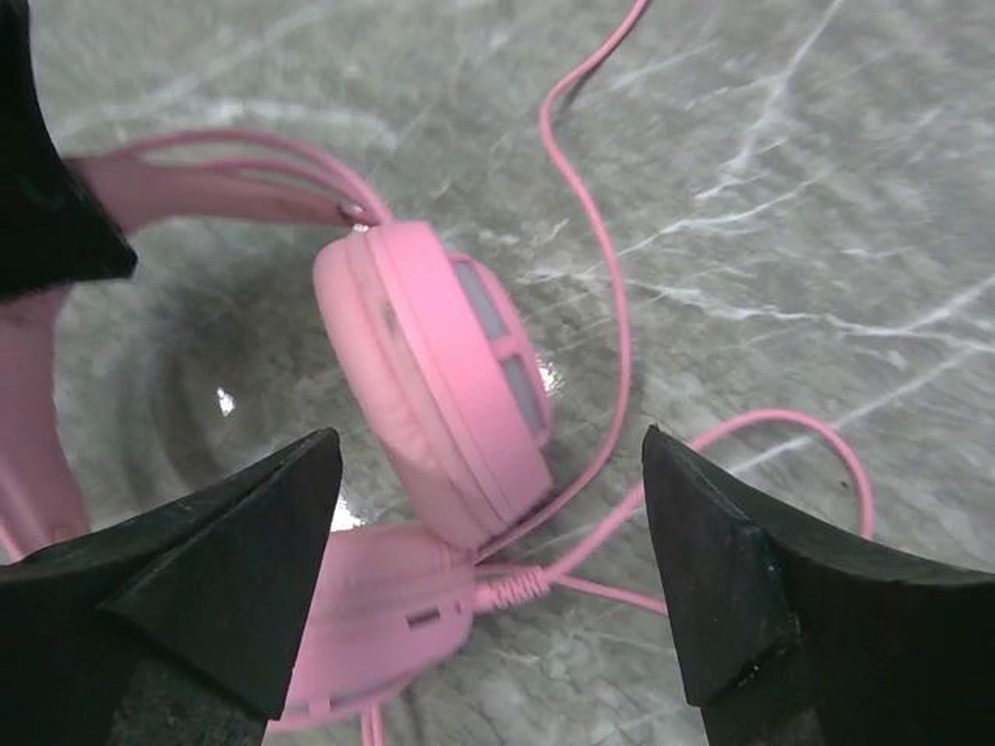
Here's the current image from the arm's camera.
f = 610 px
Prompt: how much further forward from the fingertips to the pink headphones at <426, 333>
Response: 0.03 m

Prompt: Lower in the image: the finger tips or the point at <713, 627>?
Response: the point at <713, 627>

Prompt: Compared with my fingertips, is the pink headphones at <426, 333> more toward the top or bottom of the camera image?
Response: top

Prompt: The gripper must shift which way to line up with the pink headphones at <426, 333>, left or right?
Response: left

